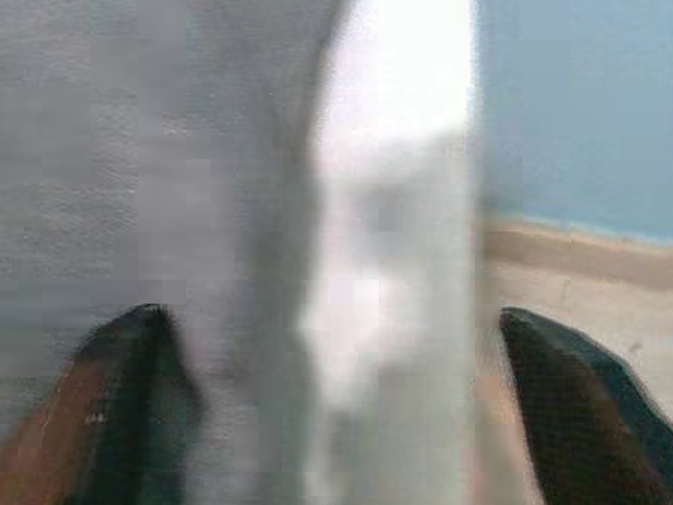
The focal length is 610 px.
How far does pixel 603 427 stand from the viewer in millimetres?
81

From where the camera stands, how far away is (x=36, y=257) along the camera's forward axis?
3.80 inches

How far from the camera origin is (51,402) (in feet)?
0.256

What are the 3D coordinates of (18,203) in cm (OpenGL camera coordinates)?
(-5.2, 0.8, -9.6)

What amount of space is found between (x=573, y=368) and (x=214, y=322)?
6.2cm

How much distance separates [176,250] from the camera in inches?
4.36

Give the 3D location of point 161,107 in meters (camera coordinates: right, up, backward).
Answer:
(-0.033, 0.027, -0.110)

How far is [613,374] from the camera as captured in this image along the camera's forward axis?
88 mm

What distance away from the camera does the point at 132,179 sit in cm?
10.7

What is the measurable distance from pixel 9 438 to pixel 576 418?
0.076 meters

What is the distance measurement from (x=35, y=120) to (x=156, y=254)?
0.101 feet

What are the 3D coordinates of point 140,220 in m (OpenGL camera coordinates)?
(-0.036, 0.006, -0.108)

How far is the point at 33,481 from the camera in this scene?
68 millimetres

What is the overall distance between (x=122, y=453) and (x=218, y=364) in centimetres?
3.6

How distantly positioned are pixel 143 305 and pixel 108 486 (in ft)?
0.112

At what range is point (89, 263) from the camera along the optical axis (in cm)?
10.3

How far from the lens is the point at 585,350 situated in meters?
0.094
